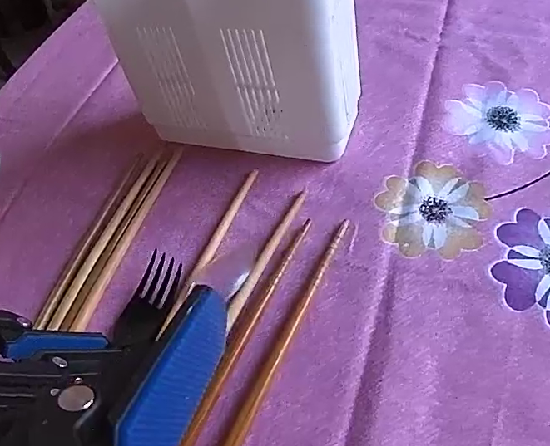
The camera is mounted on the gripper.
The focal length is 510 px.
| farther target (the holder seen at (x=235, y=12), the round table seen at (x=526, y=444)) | the holder |
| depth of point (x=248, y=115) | 0.285 meters |
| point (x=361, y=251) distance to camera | 0.261 meters |
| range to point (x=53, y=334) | 0.226 meters |
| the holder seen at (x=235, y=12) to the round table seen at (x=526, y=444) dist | 0.234 meters |
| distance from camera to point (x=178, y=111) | 0.306 meters |
